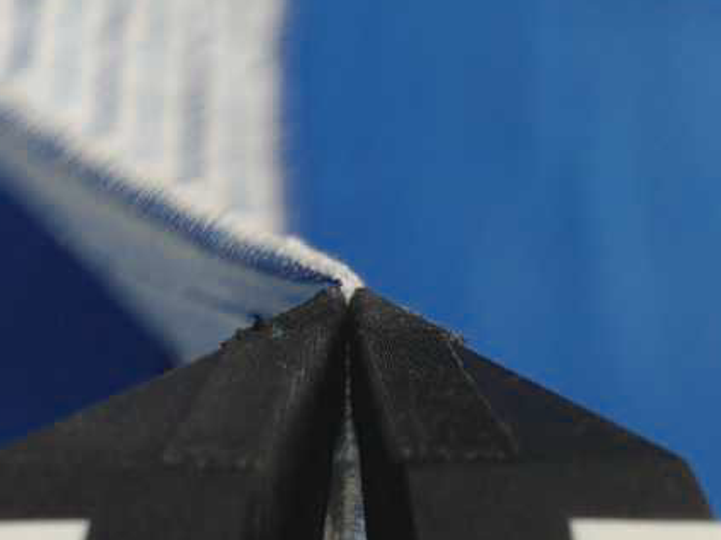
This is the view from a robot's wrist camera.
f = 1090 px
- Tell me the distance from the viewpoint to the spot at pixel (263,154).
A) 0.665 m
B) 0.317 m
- B)
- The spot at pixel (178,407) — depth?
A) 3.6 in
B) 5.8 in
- A)
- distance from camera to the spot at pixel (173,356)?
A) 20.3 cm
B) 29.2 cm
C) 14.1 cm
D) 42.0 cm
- B)
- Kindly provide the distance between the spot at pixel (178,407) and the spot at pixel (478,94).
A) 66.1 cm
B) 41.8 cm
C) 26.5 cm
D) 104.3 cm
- C)
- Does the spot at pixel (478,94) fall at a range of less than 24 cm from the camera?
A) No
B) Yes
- A)
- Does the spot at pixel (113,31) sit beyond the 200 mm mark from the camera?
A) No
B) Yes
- B)
